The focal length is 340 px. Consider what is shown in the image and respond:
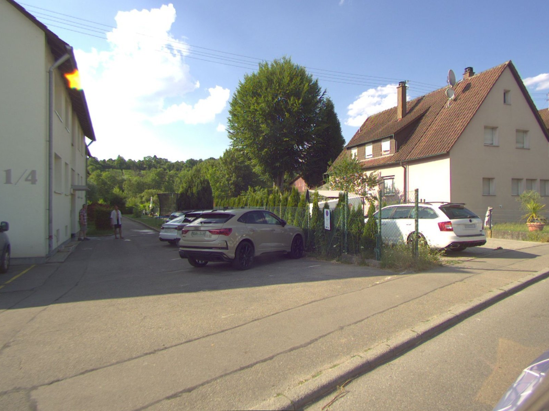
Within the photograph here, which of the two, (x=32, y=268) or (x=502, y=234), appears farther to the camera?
(x=502, y=234)

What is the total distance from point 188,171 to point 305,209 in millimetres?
59280

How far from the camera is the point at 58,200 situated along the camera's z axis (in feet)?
40.1

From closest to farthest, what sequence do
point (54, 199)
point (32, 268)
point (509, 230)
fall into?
point (32, 268), point (54, 199), point (509, 230)

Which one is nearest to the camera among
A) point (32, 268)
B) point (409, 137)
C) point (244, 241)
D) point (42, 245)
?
point (244, 241)

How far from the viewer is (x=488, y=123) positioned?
19.8m

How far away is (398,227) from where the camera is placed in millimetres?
10523

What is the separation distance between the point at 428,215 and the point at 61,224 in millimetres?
13049

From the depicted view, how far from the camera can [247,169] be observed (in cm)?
7694

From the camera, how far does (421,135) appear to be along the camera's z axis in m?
22.4

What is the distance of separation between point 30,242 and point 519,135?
25.1 m

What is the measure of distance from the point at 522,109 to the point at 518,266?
1725cm

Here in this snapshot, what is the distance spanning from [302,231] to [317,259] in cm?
110

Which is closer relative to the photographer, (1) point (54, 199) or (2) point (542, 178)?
(1) point (54, 199)

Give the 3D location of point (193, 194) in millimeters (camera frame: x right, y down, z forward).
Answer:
(-5168, -671, 21333)

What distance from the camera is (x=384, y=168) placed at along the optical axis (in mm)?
24116

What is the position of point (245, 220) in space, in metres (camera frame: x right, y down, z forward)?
(-0.76, 0.38, 8.91)

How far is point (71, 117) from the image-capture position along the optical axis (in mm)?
15915

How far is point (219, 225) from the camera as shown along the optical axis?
27.1 ft

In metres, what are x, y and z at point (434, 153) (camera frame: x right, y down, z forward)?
(9.04, -2.82, 19.59)

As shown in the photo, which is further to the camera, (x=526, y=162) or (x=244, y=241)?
(x=526, y=162)

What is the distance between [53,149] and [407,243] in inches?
447

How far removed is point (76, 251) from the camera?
12980 millimetres
